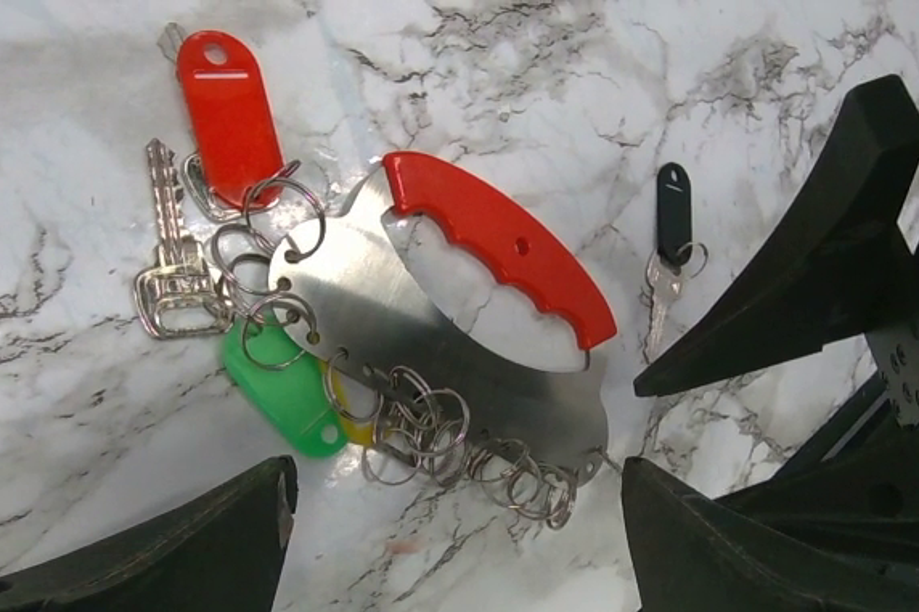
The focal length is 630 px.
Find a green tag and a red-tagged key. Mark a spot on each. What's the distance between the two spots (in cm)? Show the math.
Green tag: at (288, 394), depth ≈ 18.6 cm
Red-tagged key: at (219, 76), depth ≈ 17.3 cm
Offset across the image ≈ 9.0 cm
Depth offset = 18.6 - 17.3 = 1.3 cm
Distance = sqrt(offset across the image^2 + depth offset^2) = sqrt(9.0^2 + 1.3^2) = 9.1 cm
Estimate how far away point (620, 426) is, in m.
0.273
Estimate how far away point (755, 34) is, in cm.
33.5
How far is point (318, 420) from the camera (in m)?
0.192
